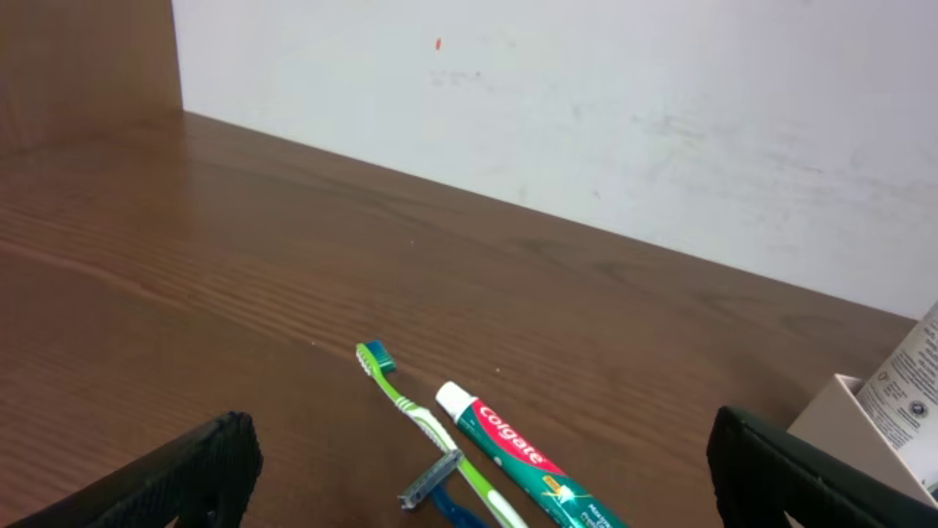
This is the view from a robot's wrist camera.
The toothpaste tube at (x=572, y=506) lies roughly 197 millimetres from the fingertips.
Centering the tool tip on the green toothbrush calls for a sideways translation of 66 millimetres left.
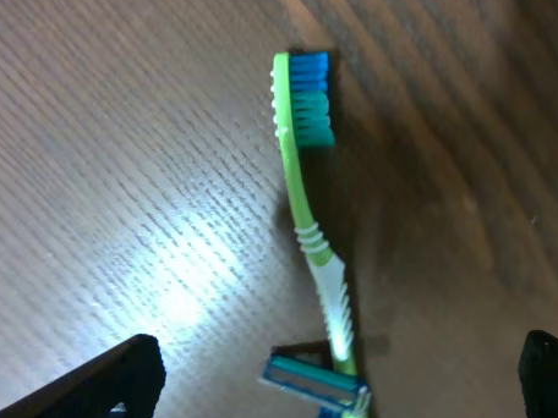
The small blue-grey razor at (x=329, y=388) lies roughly 53 millimetres from the fingertips.
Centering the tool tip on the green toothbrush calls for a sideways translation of 10 millimetres left.
